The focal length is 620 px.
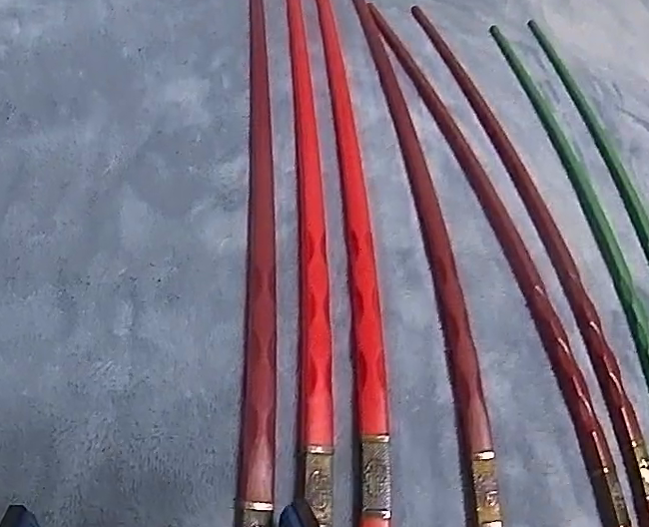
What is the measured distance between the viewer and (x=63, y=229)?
0.477 ft

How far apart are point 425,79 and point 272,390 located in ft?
0.482

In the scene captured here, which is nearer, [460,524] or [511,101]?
[460,524]

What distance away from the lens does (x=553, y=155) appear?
0.248 metres

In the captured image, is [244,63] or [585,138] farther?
[585,138]

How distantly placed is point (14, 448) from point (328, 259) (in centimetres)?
9.6

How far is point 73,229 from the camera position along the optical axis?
14.6 centimetres

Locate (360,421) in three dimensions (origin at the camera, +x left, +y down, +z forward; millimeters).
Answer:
(-10, 38, 146)

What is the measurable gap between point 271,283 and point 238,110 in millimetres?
64

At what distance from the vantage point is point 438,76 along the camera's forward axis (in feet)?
0.799

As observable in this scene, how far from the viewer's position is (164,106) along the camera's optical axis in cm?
18.0

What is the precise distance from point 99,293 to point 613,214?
0.210 metres

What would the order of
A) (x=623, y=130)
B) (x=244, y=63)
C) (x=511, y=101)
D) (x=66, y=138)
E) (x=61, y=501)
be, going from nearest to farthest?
(x=61, y=501), (x=66, y=138), (x=244, y=63), (x=511, y=101), (x=623, y=130)

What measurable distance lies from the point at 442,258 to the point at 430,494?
7.0 cm

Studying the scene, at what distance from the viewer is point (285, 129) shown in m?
0.192

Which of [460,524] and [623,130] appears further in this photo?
[623,130]

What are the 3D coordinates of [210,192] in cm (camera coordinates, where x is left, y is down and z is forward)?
(3.1, -2.0, 16.8)

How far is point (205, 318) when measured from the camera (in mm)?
147

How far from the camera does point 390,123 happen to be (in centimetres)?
21.3

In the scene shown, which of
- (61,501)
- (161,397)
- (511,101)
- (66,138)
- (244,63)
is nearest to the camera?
(61,501)

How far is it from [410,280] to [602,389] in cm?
7.8

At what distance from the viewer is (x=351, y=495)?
13.7cm

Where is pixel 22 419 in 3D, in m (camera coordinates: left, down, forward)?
(0.064, 0.033, 0.117)
